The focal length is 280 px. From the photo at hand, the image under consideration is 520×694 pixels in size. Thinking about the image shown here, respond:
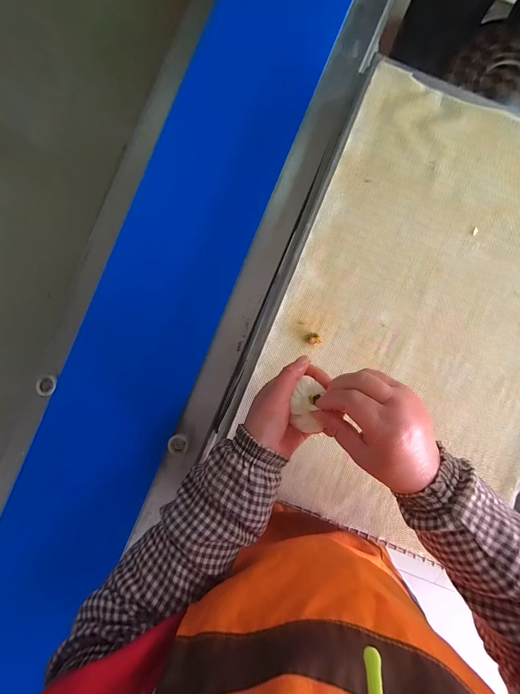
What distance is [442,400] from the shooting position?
0.381 metres

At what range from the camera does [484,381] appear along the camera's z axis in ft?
1.251

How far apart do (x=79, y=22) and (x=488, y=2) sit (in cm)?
128.9

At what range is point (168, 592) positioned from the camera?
0.247 metres

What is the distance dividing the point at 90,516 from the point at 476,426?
2.298ft

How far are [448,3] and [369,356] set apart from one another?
37.01 inches

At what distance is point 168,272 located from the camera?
0.560 m

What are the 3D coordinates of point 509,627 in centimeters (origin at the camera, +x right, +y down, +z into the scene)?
(20.0, 22.5, 22.6)

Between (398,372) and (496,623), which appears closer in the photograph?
(496,623)

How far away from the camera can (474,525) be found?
0.223m

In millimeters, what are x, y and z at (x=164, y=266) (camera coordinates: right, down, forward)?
(-185, -156, 548)

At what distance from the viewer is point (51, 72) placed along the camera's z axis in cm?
100.3

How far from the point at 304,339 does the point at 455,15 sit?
37.55 inches

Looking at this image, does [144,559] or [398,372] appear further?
[398,372]

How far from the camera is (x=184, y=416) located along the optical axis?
436 millimetres

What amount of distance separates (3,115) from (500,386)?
1.565 metres

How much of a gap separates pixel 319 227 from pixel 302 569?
0.380 metres

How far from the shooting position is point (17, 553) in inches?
18.80

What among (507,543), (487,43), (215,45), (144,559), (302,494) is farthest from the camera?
(487,43)

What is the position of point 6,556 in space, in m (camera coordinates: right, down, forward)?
(-0.418, 0.345, 0.465)

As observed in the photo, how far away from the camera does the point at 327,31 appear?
44.3cm

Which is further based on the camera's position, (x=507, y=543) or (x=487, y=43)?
(x=487, y=43)

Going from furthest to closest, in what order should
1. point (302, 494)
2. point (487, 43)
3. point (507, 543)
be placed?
point (487, 43)
point (302, 494)
point (507, 543)
